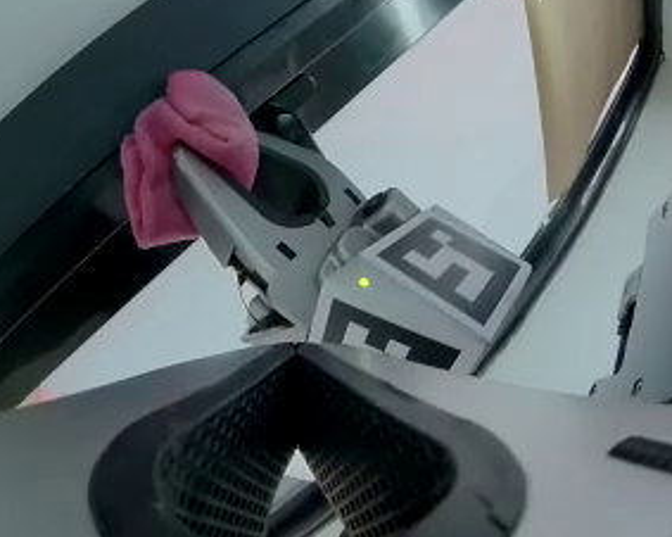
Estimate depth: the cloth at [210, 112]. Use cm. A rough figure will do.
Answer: 19 cm.
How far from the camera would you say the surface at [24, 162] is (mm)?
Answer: I'd say 179 mm.
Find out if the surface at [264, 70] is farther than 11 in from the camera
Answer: no
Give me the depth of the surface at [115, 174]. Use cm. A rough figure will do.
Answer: About 20 cm.
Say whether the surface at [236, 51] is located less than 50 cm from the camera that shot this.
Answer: yes
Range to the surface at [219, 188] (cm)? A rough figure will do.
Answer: Around 19 cm.
